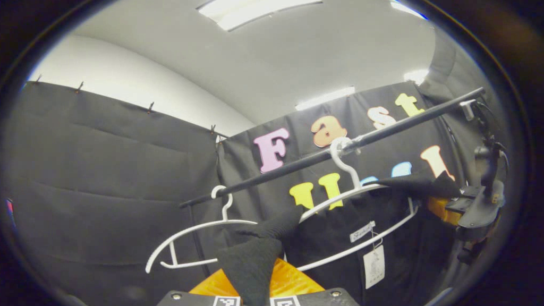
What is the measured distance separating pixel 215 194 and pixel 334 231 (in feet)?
0.912

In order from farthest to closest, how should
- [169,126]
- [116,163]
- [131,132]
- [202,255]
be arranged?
[169,126]
[131,132]
[116,163]
[202,255]

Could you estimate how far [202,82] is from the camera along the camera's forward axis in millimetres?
2042

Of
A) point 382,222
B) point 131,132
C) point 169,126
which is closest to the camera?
point 382,222

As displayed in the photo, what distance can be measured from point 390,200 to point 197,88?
232.1cm

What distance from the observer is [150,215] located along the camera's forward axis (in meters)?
0.658

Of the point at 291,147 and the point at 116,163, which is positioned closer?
the point at 116,163

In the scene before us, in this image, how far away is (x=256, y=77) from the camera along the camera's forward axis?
2201mm

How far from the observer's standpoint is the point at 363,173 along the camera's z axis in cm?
90.4

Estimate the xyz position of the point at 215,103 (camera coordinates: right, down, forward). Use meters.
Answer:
(-0.746, -0.788, 2.151)

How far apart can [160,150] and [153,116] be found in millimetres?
331

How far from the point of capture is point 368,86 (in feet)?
8.036

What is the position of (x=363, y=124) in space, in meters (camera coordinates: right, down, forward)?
(0.615, -0.230, 1.010)

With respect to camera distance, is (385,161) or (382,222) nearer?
(382,222)

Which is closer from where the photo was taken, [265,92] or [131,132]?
[131,132]

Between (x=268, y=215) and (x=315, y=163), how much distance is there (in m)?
0.872

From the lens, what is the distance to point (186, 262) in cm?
66.8

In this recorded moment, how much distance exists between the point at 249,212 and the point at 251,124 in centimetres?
204.1

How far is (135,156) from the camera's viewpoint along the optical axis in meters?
0.752

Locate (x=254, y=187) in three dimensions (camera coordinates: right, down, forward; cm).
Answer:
(-11.9, 27.6, 116.0)

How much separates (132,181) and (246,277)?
3.080ft

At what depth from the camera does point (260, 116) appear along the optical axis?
2965 mm

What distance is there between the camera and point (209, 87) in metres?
2.170
